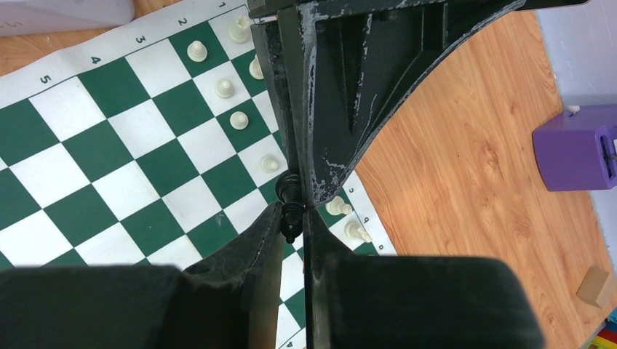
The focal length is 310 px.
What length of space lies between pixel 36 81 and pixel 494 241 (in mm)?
504

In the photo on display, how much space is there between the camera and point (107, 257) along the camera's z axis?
25.1 cm

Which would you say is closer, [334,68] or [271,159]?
[334,68]

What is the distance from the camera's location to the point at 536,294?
44.0 cm

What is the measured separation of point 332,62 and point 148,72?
0.201m

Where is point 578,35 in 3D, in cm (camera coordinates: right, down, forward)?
(35.0, -17.6, 39.8)

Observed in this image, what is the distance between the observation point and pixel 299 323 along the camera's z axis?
314 mm

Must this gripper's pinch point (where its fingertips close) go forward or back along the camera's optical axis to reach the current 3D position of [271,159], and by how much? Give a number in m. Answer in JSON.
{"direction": "forward", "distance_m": 0.143}

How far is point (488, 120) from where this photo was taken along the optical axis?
15.27 inches

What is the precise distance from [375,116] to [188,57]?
19.9 cm

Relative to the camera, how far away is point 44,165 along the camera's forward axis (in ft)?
0.763

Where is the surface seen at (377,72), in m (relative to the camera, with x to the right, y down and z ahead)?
(0.028, -0.039, 0.121)

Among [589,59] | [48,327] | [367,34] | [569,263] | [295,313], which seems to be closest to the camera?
[48,327]

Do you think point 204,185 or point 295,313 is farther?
point 295,313

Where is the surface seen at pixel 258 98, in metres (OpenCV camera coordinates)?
(-0.043, -0.068, 0.286)

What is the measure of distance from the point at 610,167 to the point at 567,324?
0.258 meters

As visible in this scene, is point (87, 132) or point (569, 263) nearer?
point (87, 132)

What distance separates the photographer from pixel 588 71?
0.408 meters

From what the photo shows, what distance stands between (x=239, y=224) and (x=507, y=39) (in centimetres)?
39.6

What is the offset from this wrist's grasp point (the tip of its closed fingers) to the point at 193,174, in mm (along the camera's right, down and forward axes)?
(-91, -17, 121)

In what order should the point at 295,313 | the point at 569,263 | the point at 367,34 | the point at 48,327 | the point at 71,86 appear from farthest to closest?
the point at 569,263
the point at 295,313
the point at 71,86
the point at 367,34
the point at 48,327

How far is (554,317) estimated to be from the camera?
1.500ft

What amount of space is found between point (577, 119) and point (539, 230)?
15.6 cm

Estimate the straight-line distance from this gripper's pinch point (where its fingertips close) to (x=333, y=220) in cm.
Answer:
17.7

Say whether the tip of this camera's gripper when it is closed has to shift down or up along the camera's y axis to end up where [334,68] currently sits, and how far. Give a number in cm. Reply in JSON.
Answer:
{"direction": "up", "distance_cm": 5.6}

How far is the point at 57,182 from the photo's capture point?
0.236 m

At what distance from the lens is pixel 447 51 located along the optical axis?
121mm
